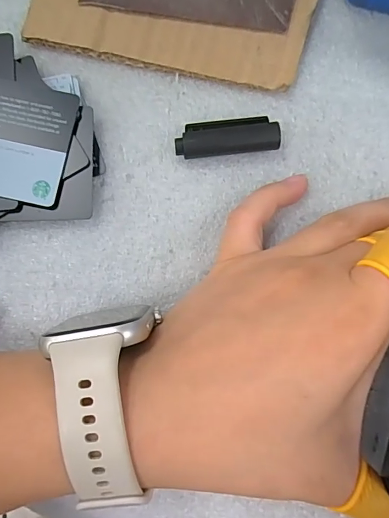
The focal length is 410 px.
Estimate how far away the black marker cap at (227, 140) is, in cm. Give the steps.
Edges: (174, 143), (280, 132)
Actual size ≈ 4.8 cm
Size in pixels = √((280 - 174)² + (143 - 132)²) = 107 px
Depth = focal length · actual size / size in pixels = 410 · 4.8 / 107 = 18.4 cm
